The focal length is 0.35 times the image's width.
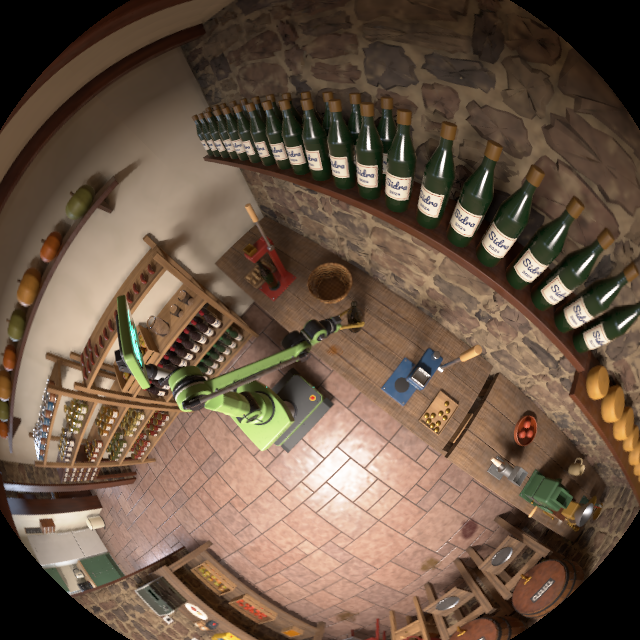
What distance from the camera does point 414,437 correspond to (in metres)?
1.686

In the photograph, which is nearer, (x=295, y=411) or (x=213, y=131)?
(x=213, y=131)

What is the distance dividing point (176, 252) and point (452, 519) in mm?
3355

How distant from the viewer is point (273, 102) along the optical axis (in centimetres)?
55.1

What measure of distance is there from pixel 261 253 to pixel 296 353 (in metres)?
0.594

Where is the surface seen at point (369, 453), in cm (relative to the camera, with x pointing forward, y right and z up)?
(170.6, 43.7, -117.8)

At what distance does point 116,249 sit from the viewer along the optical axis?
95.2cm

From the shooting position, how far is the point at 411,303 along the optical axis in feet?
4.166

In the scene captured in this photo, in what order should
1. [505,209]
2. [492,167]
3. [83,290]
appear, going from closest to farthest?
[492,167], [505,209], [83,290]

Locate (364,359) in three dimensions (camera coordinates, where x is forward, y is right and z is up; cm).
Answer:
(120.1, 24.4, -21.7)

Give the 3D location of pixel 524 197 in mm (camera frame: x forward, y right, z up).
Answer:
(256, 394, 236)

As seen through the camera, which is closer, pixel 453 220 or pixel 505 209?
pixel 505 209

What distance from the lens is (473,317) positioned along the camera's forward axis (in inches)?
36.59

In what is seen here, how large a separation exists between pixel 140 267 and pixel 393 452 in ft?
7.972

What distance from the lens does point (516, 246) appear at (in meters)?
0.462

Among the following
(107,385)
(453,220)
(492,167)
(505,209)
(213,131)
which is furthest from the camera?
(107,385)

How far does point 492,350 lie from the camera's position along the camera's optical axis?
0.974m

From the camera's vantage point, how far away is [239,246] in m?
1.677

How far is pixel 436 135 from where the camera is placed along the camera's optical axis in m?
0.417

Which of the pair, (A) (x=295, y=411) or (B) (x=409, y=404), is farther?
(A) (x=295, y=411)

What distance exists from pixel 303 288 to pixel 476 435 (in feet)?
4.564

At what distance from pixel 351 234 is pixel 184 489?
3.075 metres

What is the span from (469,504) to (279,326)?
2.725 meters
